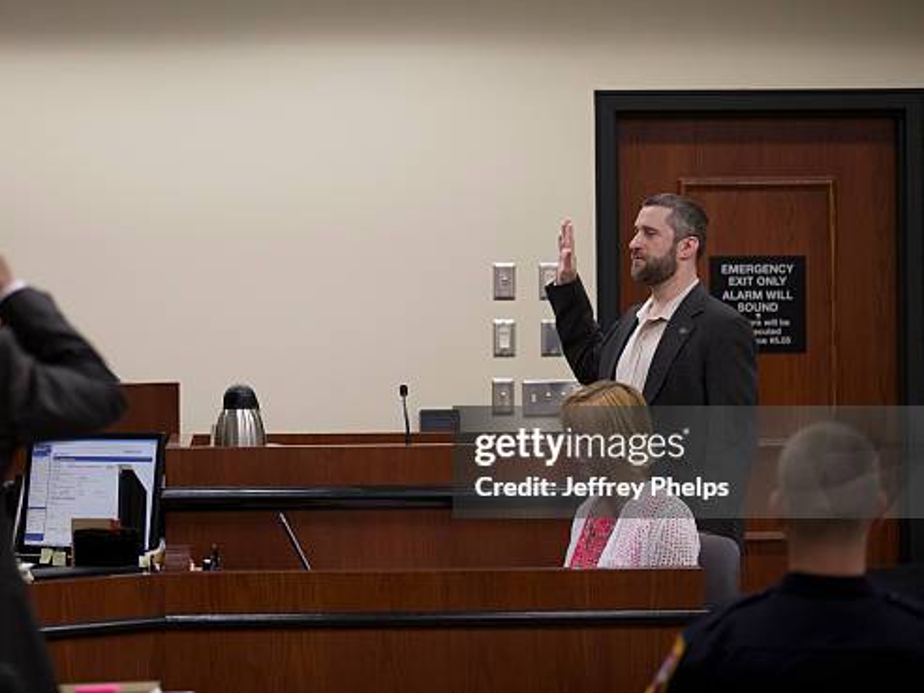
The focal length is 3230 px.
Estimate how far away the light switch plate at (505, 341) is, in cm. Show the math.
Edge pixels: (504, 319), (504, 358)
True size: about 14.3 cm
Size in the image = 358 - 319 = 39 px
Distance = focal length * true size / size in the image = 3230 * 14.3 / 39 = 1184.3 cm
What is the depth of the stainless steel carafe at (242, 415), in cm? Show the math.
Edge pixels: (238, 383), (238, 447)
True size: about 17.4 cm
Size in the image = 447 - 383 = 64 px
Distance = focal length * true size / size in the image = 3230 * 17.4 / 64 = 878.2 cm
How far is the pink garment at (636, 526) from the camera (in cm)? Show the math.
Edge pixels: (571, 530), (697, 530)
True size: about 26.5 cm
Size in the image = 697 - 571 = 126 px
Distance = focal length * true size / size in the image = 3230 * 26.5 / 126 = 679.3 cm
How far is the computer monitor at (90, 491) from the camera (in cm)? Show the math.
Edge pixels: (21, 491), (161, 491)
True size: about 32.7 cm
Size in the image = 161 - 21 = 140 px
Distance = focal length * true size / size in the image = 3230 * 32.7 / 140 = 754.4 cm
